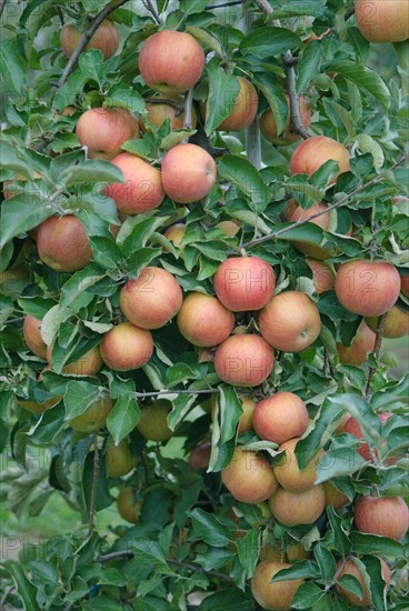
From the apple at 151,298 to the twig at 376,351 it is 0.3 meters.
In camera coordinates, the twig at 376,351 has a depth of 1.6 meters.
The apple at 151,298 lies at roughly 1.5 meters from the camera.
